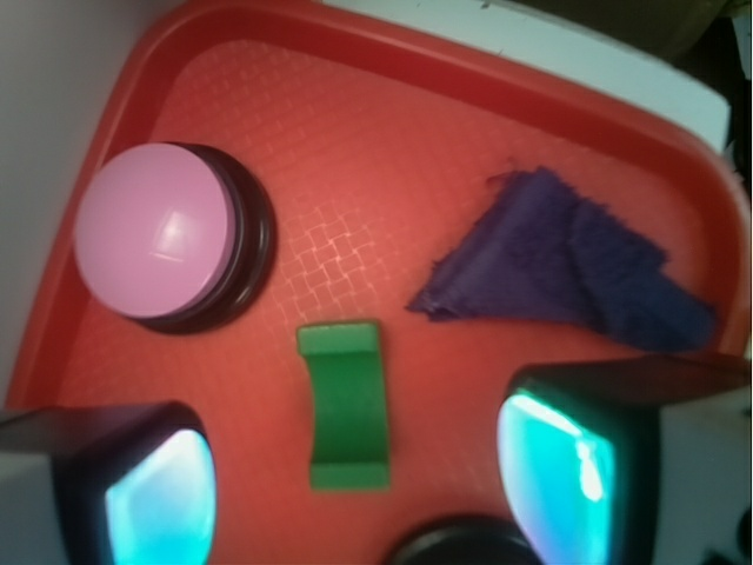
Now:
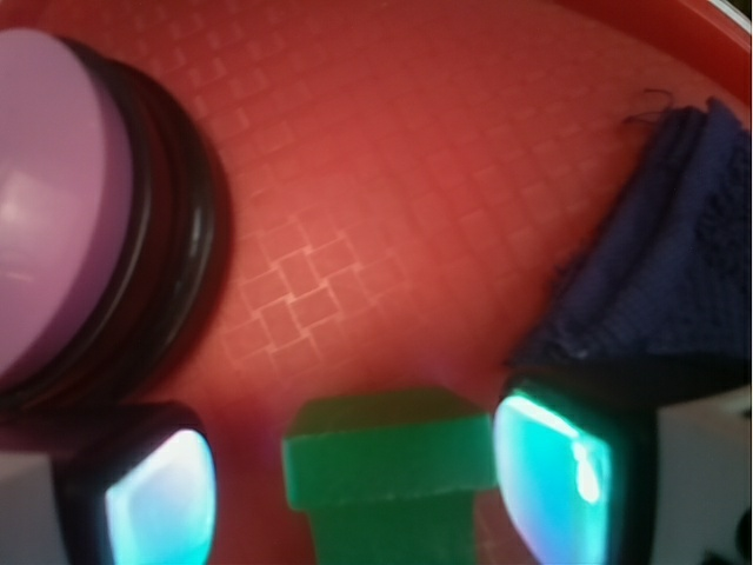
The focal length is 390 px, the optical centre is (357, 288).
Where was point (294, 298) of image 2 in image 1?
[307, 273]
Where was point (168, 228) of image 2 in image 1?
[249, 241]
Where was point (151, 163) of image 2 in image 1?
[241, 213]
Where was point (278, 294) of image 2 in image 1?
[299, 271]
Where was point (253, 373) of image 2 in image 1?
[286, 309]
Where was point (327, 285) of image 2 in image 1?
[323, 267]
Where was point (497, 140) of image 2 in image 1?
[415, 190]
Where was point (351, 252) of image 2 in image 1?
[335, 250]
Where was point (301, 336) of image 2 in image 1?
[310, 292]
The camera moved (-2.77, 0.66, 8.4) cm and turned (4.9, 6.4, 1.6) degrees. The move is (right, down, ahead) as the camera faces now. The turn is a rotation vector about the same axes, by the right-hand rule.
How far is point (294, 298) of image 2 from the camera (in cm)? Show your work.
Same point in image 1: (307, 273)
Lens distortion: small
With the camera's turn undone = (307, 273) rotated by (-4.9, -6.4, -1.6) degrees = (262, 308)
Disparity in x = 262 - 294 = -32 px
Pixels from centre = 262 - 357 = -95 px
Depth = (focal length · move right - pixels from centre · move ahead) / disparity = (390 · (-2.77) - (-95) · 8.4) / (-32) = (-1080.3 - (-798)) / (-32) = -282.3 / (-32) = 8.8 cm
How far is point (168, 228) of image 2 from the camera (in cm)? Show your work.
Same point in image 1: (249, 241)
Lens distortion: small
With the camera's turn undone = (249, 241) rotated by (-4.9, -6.4, -1.6) degrees = (200, 277)
Disparity in y = 277 - 228 = 49 px
Pixels from centre = 277 - 288 = -11 px
Depth = (focal length · move down - pixels from centre · move ahead) / disparity = (390 · 0.66 - (-11) · 8.4) / 49 = (257.4 - (-92.4)) / 49 = 349.8 / 49 = 7.1 cm
